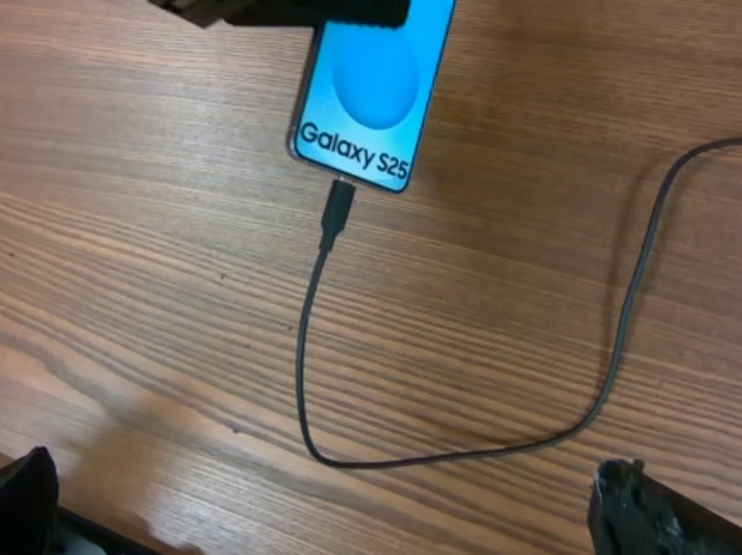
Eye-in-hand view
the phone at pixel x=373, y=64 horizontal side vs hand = right
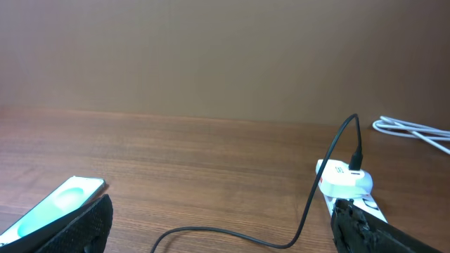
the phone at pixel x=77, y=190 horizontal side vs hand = left
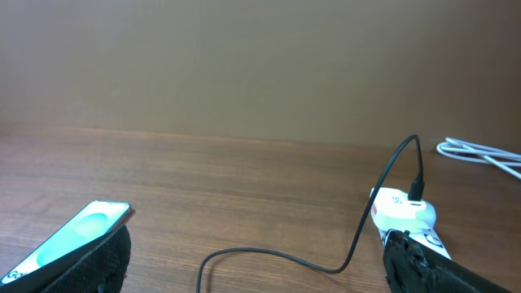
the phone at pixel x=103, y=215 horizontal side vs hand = left
